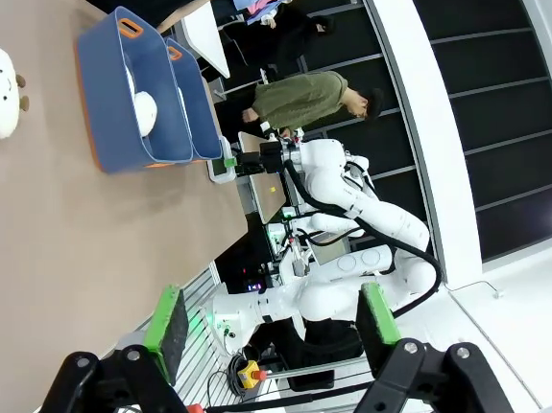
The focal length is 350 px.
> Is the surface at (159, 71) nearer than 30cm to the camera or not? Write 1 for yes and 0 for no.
0
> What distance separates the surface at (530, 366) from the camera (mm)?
~2191mm.
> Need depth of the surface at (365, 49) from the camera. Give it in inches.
~165.6in.
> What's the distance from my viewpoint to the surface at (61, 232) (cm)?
~38.9cm.
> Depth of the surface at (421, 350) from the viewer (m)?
~0.104m.
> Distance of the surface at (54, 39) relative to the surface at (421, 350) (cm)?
~59.2cm.
